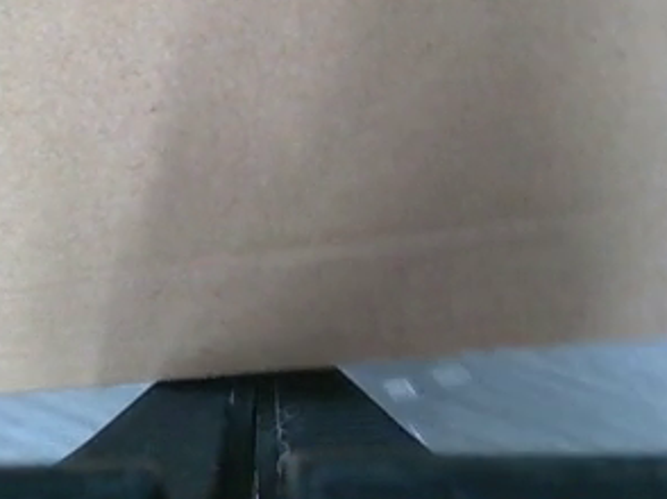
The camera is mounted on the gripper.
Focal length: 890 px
What depth would a depth sensor at the camera report for the surface at [166, 325] (mm)? Reply in plain English.
Close to 103 millimetres.
Find the distance between the surface at [450, 495] and the camera. Measure in mm. Reply in plain English.
I'd estimate 35 millimetres.
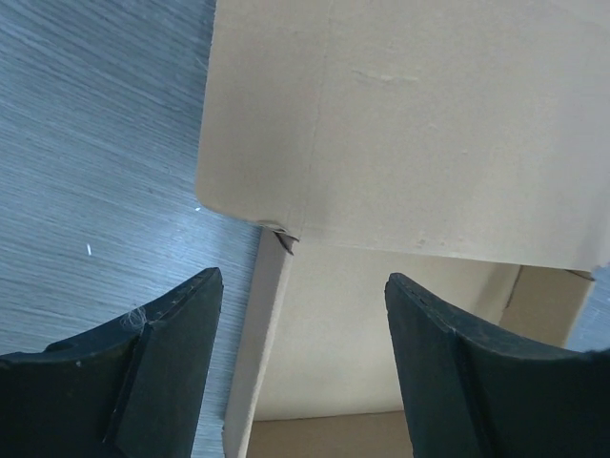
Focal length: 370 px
What depth would a depth sensor at the camera report for the surface at [491, 31] (mm)? Reply in plain English.
Close to 232 millimetres.
Find the distance between the surface at [362, 305] and the camera. Measure in mm. Reply in plain English.
I'd estimate 308 millimetres.
